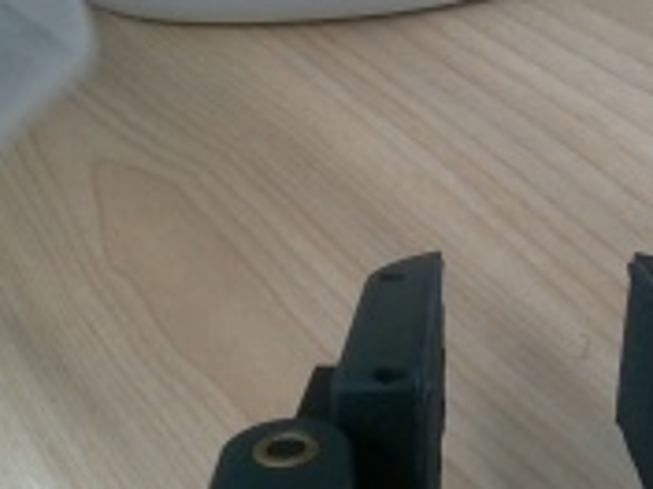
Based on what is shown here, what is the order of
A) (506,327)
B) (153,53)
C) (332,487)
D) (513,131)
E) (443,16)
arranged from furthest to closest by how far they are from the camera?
(153,53) > (443,16) > (513,131) > (506,327) > (332,487)

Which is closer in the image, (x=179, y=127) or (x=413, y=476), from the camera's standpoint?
(x=413, y=476)

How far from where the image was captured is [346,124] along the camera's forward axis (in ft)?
0.622

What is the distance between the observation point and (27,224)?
0.203 meters

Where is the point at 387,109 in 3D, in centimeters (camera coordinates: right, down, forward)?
(1.5, -3.1, 18.8)

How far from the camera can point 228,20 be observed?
0.711 ft

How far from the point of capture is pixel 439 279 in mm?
102

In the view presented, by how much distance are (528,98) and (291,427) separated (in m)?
0.123

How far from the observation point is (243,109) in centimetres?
20.3

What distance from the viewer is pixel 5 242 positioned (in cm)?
20.3

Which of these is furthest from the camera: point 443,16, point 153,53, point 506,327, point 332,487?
point 153,53

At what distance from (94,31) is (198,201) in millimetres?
77

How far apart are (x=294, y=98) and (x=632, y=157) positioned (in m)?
0.082

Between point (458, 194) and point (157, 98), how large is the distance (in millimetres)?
87

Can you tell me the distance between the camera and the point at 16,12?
255 millimetres

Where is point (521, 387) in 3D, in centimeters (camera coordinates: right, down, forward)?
(3.5, 2.6, 14.0)

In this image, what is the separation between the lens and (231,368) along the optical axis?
0.533 feet

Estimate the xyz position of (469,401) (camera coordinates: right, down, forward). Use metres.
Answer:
(0.026, 0.028, 0.142)

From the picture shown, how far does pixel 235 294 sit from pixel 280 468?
105mm

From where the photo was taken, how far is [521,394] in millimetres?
139

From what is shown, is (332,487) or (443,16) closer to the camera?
(332,487)

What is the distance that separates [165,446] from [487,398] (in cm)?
6.2
